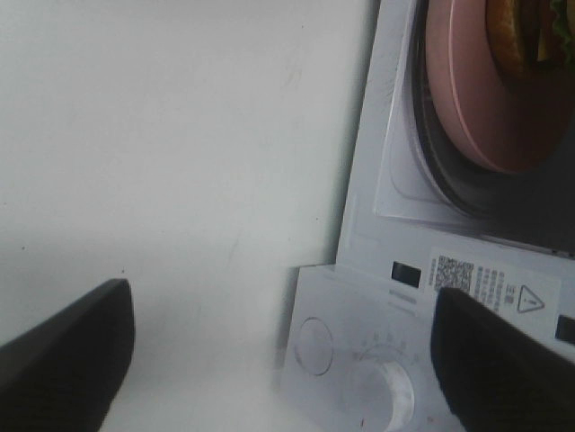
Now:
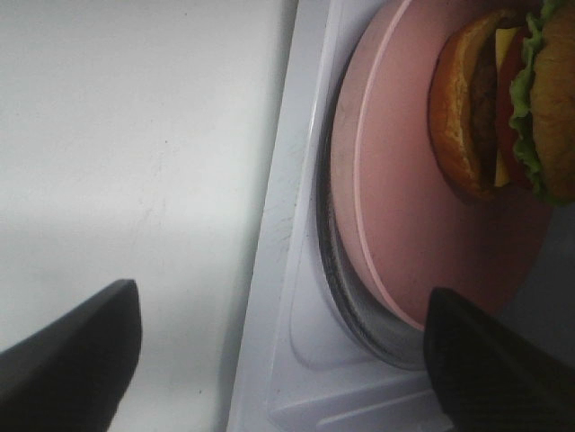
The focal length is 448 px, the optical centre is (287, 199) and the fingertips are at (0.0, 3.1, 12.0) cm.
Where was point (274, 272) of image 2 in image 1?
[379, 120]
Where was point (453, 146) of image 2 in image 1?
[506, 33]
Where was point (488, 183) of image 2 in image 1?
[530, 65]
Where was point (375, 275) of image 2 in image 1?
[460, 113]
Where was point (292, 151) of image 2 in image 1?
[392, 33]
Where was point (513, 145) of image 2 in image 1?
[552, 23]
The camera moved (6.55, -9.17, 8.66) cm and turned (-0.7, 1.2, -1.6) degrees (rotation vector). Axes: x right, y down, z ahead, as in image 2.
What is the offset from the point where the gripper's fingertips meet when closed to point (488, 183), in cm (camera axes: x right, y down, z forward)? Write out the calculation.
Match in image 1: (530, 65)
Lens distortion: small
Without the rotation = (530, 65) rotated by (0.7, -1.2, 1.6) degrees = (523, 67)
Shift in y = 67 − 183 = -116 px
Pixels from centre = 67 − 199 = -132 px
Depth = (focal length × move down − pixels from centre × move ahead) / shift = (448 × (-9.17) − (-132) × 8.66) / (-116) = (-4108.16 − (-1143.12)) / (-116) = -2965.04 / (-116) = 25.6 cm
Right of the camera ≈ 11.3 cm
Down from the camera ≈ -0.9 cm
Offset = (right, down, depth) − fingertips = (11.3, -0.9, 25.6) − (0.0, 3.1, 12.0) = (11.3, -4.0, 13.6) cm
If I closed now, would that point be between the fingertips? no
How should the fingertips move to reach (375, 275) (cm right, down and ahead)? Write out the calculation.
Match in image 1: (460, 113)
Lens distortion: small
Without the rotation = (460, 113) rotated by (0.7, -1.2, 1.6) degrees = (452, 113)
Shift in y = 113 − 275 = -162 px
Pixels from centre = 113 − 199 = -86 px
Depth = (focal length × move down − pixels from centre × move ahead) / shift = (448 × (-9.17) − (-86) × 8.66) / (-162) = (-4108.16 − (-744.76)) / (-162) = -3363.4 / (-162) = 20.8 cm
Right of the camera = (x − centre x) × depth / focal length = (375 − 287) × 20.8 / 448 = 4.1 cm
Down from the camera = (y − centre y) × depth / focal length = (275 − 199) × 20.8 / 448 = 3.5 cm
Offset = (right, down, depth) − fingertips = (4.1, 3.5, 20.8) − (0.0, 3.1, 12.0) = (4.1, 0.4, 8.8) cm
If I closed now, would that point be between the fingertips? no
